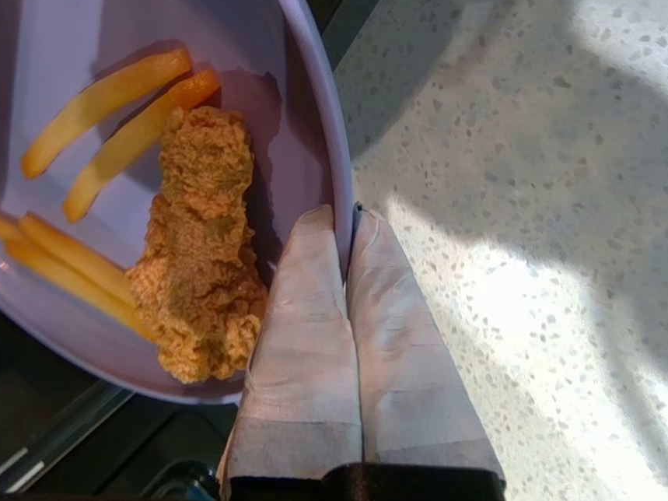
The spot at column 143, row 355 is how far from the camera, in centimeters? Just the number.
19.6

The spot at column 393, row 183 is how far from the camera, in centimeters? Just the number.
20.1

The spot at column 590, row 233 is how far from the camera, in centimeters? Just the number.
18.4

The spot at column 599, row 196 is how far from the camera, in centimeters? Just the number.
17.8

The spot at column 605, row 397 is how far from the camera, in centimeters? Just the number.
21.0

